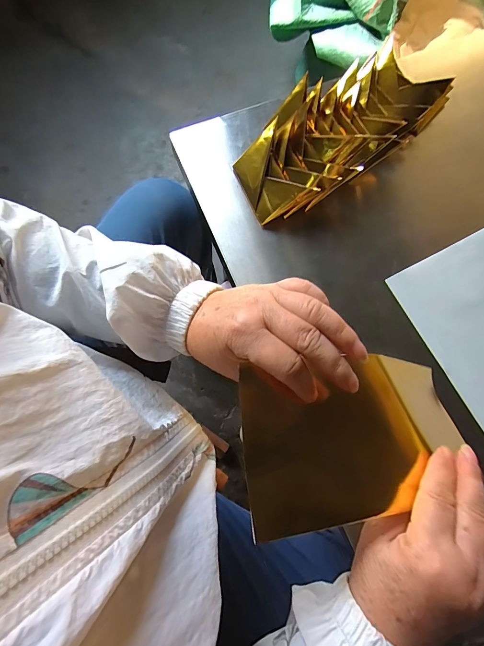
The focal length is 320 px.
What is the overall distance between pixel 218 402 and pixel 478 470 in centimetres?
60.6

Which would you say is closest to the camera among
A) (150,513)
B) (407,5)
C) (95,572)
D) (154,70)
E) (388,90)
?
(95,572)

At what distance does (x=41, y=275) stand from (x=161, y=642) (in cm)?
23.7

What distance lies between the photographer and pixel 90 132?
106.0cm

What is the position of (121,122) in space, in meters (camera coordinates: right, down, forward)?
(-0.396, -0.656, 1.031)

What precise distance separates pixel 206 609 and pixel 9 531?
11.6cm

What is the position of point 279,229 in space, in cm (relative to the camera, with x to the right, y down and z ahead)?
(4.6, -11.5, 38.6)

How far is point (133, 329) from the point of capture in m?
0.230

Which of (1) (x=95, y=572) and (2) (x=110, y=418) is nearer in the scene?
(1) (x=95, y=572)

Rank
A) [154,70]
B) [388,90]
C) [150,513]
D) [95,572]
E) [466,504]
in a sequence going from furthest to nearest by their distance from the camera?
[154,70], [388,90], [466,504], [150,513], [95,572]

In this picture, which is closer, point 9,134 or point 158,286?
point 158,286

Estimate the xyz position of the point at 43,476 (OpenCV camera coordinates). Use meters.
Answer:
(-0.088, 0.067, 0.139)

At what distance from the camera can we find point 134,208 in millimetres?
408

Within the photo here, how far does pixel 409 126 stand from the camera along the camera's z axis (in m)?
0.392

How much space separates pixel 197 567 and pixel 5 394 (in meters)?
0.145

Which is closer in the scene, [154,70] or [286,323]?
[286,323]

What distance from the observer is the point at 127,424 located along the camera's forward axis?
0.187 m

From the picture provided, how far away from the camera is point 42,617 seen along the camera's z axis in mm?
117

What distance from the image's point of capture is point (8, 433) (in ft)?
0.467

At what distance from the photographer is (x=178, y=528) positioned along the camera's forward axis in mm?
198

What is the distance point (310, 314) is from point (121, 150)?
1.104 m

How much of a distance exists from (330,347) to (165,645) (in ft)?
0.572

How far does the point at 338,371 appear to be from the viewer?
0.649ft
